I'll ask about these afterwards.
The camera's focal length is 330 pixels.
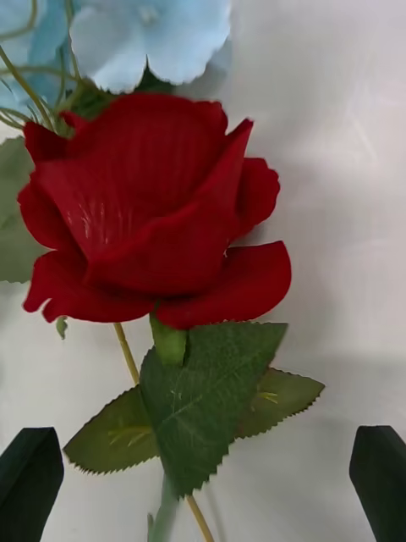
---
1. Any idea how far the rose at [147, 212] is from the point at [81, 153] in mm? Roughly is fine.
It comes to 26 millimeters.
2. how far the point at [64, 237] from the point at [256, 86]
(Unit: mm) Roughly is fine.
Approximately 98 millimeters.
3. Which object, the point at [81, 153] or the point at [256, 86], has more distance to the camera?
That's the point at [256, 86].
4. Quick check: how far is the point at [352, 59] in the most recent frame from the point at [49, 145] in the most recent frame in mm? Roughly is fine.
About 110 millimeters apart.
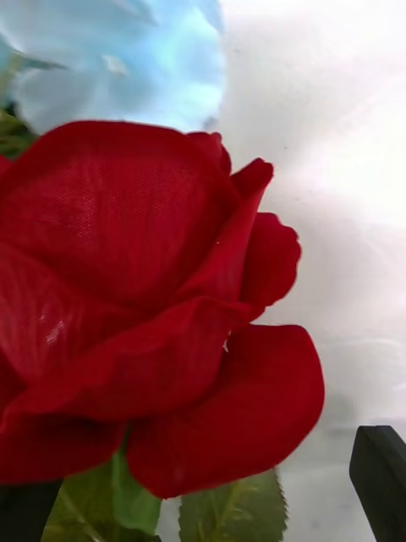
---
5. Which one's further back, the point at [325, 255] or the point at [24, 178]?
The point at [325, 255] is more distant.
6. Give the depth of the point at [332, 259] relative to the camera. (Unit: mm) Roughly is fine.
The depth is 108 millimeters.
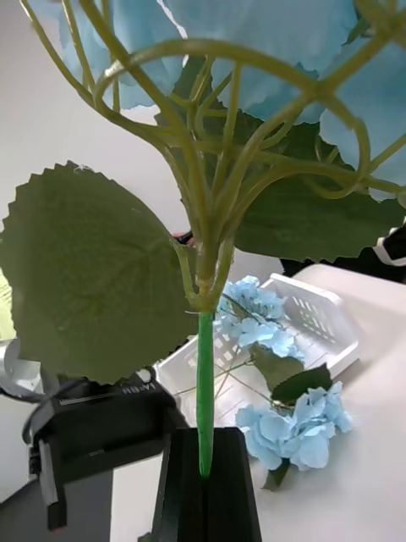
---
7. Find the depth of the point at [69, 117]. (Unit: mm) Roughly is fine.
Close to 2068 millimeters.
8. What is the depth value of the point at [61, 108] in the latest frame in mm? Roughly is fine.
About 2043 millimeters.
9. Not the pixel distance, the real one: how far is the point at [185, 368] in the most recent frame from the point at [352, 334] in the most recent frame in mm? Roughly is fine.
About 376 millimeters, straight-line.
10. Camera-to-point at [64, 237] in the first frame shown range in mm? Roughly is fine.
Somewhere near 107 millimeters.
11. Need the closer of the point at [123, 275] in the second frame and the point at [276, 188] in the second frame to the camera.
The point at [123, 275] in the second frame is nearer the lens.
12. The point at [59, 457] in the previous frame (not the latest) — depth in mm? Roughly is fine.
Depth: 74 millimeters.
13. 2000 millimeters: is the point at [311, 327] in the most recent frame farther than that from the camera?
Nope
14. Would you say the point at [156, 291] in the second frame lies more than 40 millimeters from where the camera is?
Yep
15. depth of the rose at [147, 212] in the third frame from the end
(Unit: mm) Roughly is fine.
94 millimeters.
